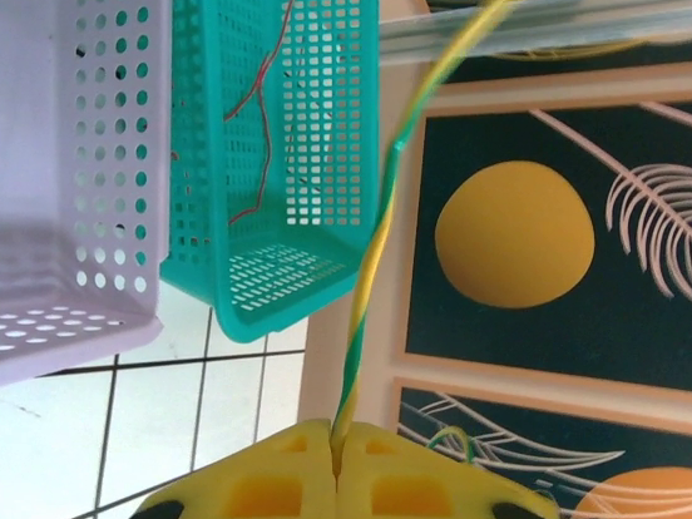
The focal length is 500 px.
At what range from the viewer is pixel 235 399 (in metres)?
0.481

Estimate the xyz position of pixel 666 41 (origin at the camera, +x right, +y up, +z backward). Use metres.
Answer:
(0.355, 0.241, -0.560)

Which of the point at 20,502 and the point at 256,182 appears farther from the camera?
the point at 256,182

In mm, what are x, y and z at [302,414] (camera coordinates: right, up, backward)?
(-55, -196, -622)

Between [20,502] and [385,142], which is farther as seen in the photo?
[385,142]

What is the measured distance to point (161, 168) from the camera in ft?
0.869

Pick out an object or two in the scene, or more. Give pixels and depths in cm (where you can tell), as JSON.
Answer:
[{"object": "green-and-yellow cable", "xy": [372, 262]}, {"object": "lilac basket", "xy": [44, 212], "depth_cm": 28.6}]

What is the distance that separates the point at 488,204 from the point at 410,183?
0.339 feet

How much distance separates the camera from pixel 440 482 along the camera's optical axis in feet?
0.231

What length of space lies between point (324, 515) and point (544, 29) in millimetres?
661

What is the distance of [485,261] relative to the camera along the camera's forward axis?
608 mm

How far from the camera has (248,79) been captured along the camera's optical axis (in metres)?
0.463

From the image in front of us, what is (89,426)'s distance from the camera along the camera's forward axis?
32.7 centimetres

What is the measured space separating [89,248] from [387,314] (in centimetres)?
41.8

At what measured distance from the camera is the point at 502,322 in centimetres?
59.2

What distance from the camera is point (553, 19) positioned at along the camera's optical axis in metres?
0.589

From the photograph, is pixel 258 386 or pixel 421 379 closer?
pixel 258 386

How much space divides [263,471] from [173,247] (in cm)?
24.4
